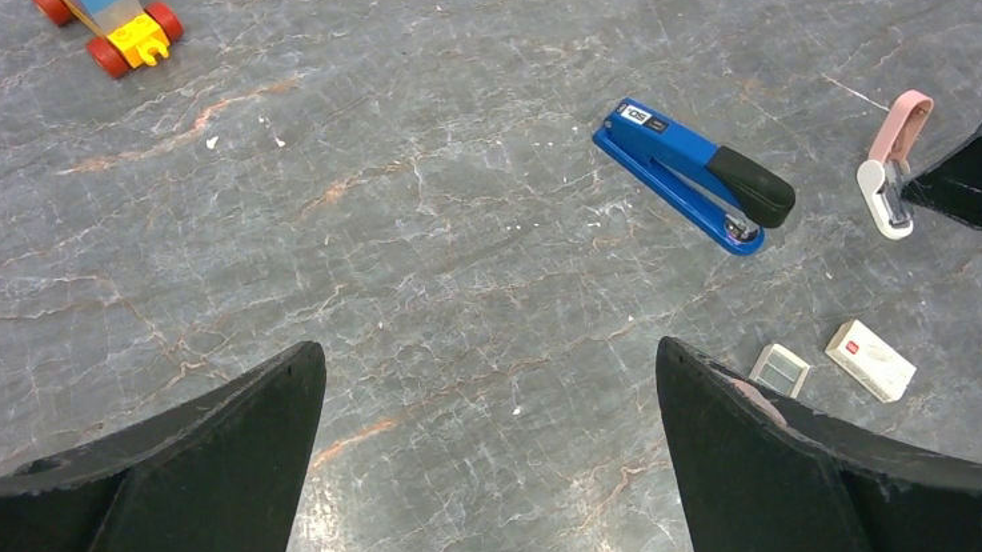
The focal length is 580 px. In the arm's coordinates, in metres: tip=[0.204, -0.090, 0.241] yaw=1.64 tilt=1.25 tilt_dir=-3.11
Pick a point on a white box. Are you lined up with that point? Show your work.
White box: at (857, 350)
Spot straight below the gripper: (444, 441)
Gap right in the image ≈ 0.290 m
Gap up in the image ≈ 0.062 m
Image right, in the arm's axes = (cos(yaw), sin(yaw)) = (cos(1.64), sin(1.64)) = (-0.069, 0.998)
Image up, in the arm's axes = (-sin(yaw), cos(yaw)) = (-0.998, -0.069)
Move = gap right × image right + gap up × image up = 0.290 × (-0.069, 0.998) + 0.062 × (-0.998, -0.069) = (-0.082, 0.285) m
Target = tip + move = (0.204, -0.090) + (-0.082, 0.285) = (0.122, 0.195) m
Distance to move = √((-0.082)² + 0.285²) = 0.297 m
Lined up (within 0.02 m)? 0.297 ≥ 0.02, so no
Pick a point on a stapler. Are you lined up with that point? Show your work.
Stapler: at (712, 183)
Spot straight below the gripper: (444, 441)
Gap right in the image ≈ 0.181 m
Gap up in the image ≈ 0.174 m
Image right, in the arm's axes = (cos(yaw), sin(yaw)) = (cos(1.64), sin(1.64)) = (-0.069, 0.998)
Image up, in the arm's axes = (-sin(yaw), cos(yaw)) = (-0.998, -0.069)
Move = gap right × image right + gap up × image up = 0.181 × (-0.069, 0.998) + 0.174 × (-0.998, -0.069) = (-0.186, 0.169) m
Target = tip + move = (0.204, -0.090) + (-0.186, 0.169) = (0.018, 0.079) m
Distance to move = √((-0.186)² + 0.169²) = 0.251 m
Lined up (within 0.02 m)? 0.251 ≥ 0.02, so no
